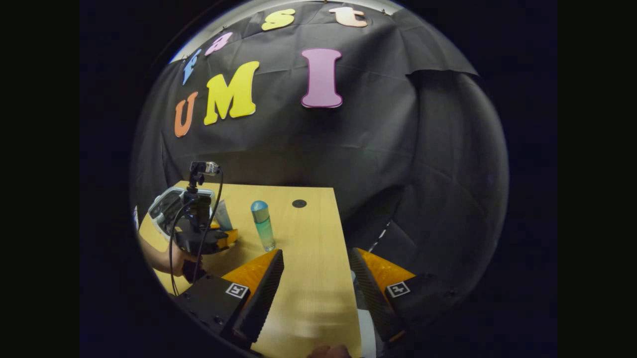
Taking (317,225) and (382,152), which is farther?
(382,152)

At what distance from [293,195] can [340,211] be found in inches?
11.32

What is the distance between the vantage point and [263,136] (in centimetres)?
66.2

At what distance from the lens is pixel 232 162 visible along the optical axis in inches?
28.76

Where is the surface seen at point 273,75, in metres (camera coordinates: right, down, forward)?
(-0.184, -0.580, 0.508)

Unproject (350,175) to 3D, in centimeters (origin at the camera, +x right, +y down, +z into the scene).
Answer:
(15.9, -9.9, 75.2)

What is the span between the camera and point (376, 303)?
0.073 metres

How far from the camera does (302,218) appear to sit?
572mm

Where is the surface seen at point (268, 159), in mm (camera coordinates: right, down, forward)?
(-218, -184, 720)

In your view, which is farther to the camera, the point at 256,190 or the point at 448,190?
the point at 256,190

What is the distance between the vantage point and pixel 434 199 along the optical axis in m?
0.543

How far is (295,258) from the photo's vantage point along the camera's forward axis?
405 millimetres

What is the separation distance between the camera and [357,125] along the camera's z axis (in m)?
0.625

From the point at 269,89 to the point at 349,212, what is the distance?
0.791 metres

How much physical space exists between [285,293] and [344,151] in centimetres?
63.8

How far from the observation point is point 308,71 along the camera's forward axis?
0.497 metres

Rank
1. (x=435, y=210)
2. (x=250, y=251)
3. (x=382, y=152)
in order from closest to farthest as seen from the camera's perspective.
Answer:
(x=250, y=251) → (x=435, y=210) → (x=382, y=152)

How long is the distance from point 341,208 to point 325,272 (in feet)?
1.680

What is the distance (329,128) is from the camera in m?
0.637

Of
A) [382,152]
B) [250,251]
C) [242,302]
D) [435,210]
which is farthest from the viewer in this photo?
[382,152]

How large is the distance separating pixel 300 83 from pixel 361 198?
0.679 metres

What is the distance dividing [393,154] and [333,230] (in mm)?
492

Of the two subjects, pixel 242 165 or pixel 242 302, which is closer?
pixel 242 302
